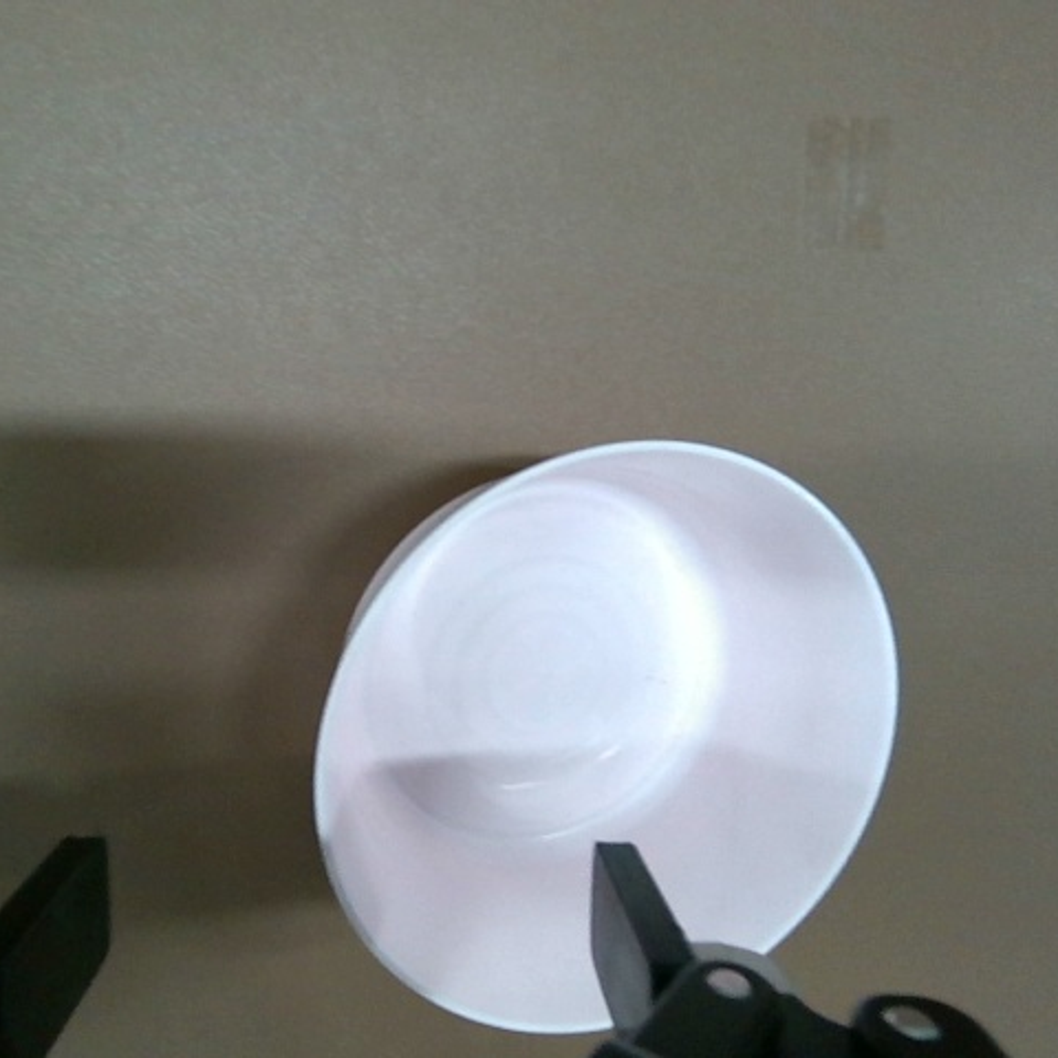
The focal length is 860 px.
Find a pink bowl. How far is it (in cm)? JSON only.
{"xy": [611, 730], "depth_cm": 21.2}
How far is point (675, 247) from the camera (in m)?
0.191
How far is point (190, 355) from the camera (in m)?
0.173
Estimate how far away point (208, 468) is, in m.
0.178
